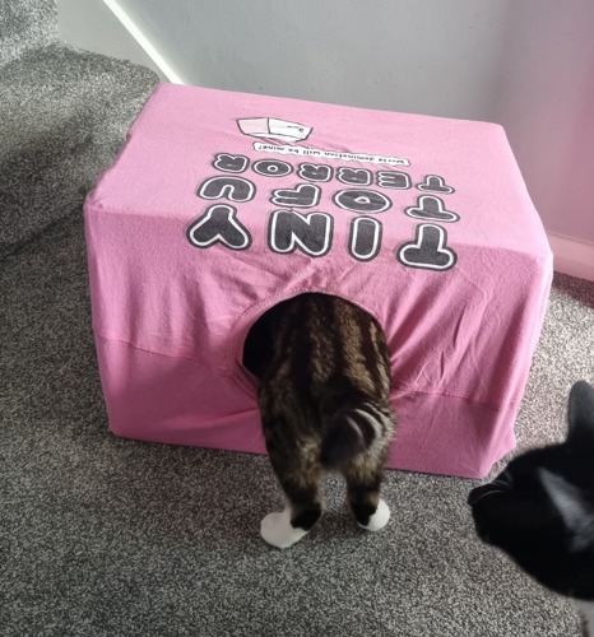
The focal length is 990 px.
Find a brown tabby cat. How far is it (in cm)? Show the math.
Location: (323, 408)
Endpoints: (315, 296), (315, 522)
Apparent size = 522 − 296 = 226 px
Physical size ≈ 22.2 cm
Depth = focal length × physical size / apparent size = 990 × 22.2 / 226 = 97.2 cm
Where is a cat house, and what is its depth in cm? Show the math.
Location: (323, 233)
Endpoints: (89, 237), (548, 291)
Apparent size = √((548 − 89)² + (291 − 237)²) = 462 px
Physical size ≈ 48.2 cm
Depth = focal length × physical size / apparent size = 990 × 48.2 / 462 = 103.3 cm
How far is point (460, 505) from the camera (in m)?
1.104
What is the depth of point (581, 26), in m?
1.323
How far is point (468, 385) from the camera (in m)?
1.048
